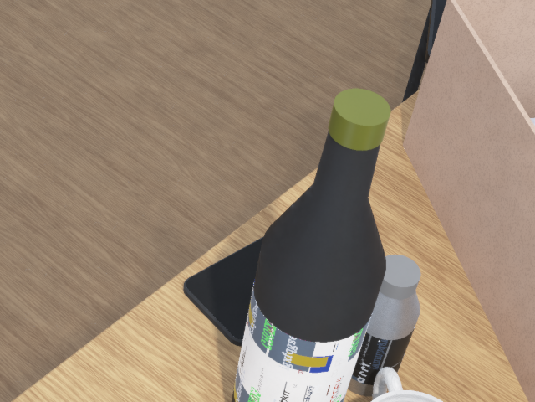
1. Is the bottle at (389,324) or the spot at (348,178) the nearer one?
the spot at (348,178)
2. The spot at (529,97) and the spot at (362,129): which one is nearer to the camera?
the spot at (362,129)
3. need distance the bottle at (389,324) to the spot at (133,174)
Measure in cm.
159.7 centimetres
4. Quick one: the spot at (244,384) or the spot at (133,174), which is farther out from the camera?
the spot at (133,174)
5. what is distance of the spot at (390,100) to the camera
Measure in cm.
256.5 centimetres
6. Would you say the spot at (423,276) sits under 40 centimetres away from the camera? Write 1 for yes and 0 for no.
0
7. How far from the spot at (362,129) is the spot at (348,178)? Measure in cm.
3.5 centimetres
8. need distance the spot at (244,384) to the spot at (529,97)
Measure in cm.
45.4 centimetres
